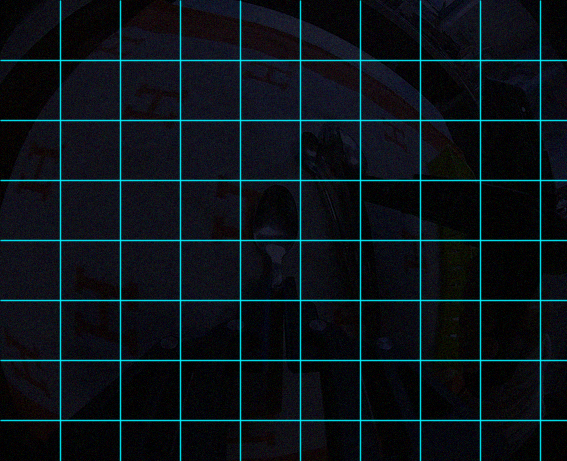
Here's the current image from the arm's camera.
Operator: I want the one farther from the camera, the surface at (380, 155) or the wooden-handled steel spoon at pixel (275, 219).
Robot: The surface at (380, 155).
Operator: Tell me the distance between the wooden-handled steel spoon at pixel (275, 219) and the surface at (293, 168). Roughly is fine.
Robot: ~5 cm.
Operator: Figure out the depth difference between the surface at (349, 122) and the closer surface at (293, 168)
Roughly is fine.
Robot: ~4 cm.
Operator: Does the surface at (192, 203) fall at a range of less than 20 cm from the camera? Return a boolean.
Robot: True
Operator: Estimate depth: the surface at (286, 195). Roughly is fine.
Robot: ~15 cm.
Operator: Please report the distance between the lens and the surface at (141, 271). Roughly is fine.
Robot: ~11 cm.
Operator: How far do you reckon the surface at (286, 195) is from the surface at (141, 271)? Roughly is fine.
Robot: ~10 cm.
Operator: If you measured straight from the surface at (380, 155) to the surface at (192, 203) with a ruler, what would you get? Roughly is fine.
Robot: ~20 cm.
